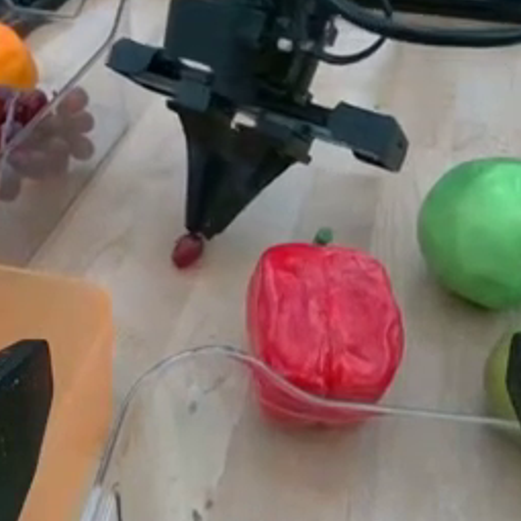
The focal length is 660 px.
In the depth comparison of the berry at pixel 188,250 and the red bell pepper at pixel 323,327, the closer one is the red bell pepper.
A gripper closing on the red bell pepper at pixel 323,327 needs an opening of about 7 centimeters.
